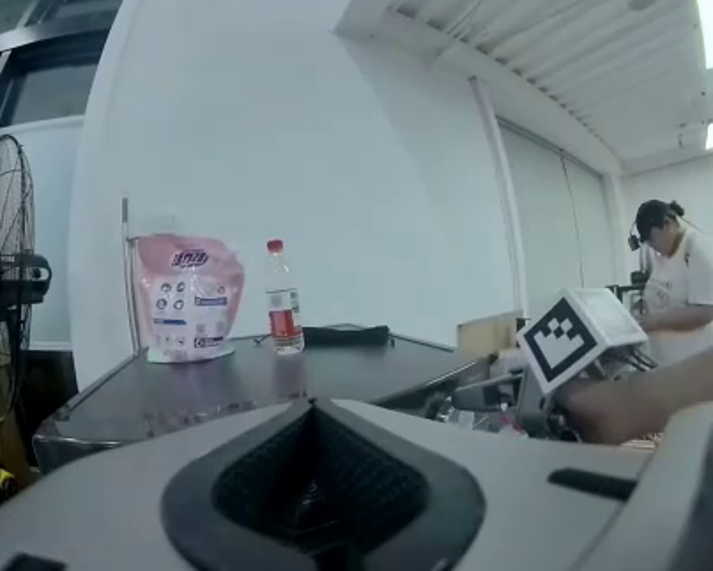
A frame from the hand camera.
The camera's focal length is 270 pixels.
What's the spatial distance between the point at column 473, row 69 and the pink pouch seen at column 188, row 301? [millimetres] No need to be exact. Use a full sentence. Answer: The point at column 473, row 69 and the pink pouch seen at column 188, row 301 sit about 2336 mm from each other.
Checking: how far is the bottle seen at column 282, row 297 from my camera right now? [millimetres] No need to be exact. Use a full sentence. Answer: In this image, the depth of the bottle seen at column 282, row 297 is roughly 486 mm.
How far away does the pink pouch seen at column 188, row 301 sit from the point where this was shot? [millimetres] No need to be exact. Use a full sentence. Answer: The distance from the camera to the pink pouch seen at column 188, row 301 is 439 mm.
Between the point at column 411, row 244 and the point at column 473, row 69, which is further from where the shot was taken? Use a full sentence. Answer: Of the point at column 473, row 69 and the point at column 411, row 244, the one with the larger depth is the point at column 473, row 69.
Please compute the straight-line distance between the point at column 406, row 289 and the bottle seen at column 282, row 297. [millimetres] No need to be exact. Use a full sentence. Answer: The point at column 406, row 289 and the bottle seen at column 282, row 297 are 856 mm apart.
